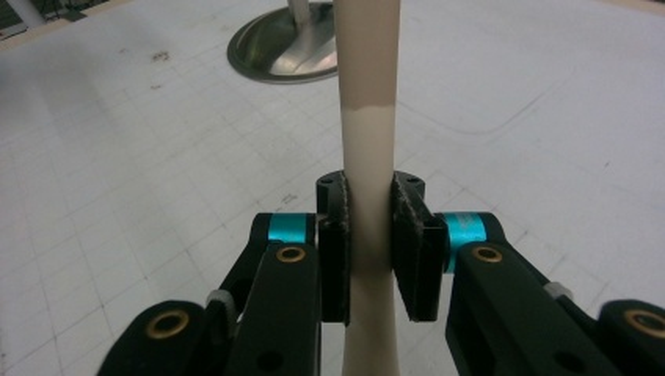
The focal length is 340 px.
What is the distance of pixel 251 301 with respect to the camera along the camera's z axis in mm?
55

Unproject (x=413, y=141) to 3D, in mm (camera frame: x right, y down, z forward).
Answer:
(53, -30, 224)

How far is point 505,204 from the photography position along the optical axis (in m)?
0.186

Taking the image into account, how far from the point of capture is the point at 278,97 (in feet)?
0.891

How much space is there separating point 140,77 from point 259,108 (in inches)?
5.50

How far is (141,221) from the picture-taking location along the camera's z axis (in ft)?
0.681

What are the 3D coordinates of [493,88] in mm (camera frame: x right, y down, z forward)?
(118, -73, 249)

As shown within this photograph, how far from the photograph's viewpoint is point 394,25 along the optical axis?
78 mm

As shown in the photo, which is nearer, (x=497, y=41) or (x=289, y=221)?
(x=289, y=221)

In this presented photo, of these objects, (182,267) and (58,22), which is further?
(58,22)

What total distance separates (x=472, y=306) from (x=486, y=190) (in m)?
0.147

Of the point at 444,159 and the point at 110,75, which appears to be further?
the point at 110,75

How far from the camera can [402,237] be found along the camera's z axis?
0.281ft

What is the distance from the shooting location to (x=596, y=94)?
9.16 inches

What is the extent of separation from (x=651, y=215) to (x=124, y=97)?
1.243 ft

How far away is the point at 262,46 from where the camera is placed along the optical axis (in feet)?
1.047

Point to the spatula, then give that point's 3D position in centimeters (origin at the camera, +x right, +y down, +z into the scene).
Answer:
(369, 118), at (0.9, -1.7, 8.2)

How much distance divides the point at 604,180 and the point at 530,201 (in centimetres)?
4.5
